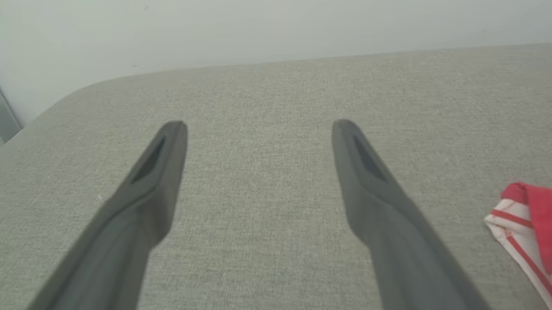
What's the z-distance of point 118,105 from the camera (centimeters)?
From where the picture was taken, point 118,105 is about 44.0 cm away.
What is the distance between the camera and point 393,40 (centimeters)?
The distance from the camera to point 393,40 is 63.3 cm.
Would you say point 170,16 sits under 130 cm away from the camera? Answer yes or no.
Yes.
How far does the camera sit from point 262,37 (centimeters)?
Measured from the camera, point 262,37 is 65.9 cm away.
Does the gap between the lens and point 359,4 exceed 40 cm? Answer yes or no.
Yes.
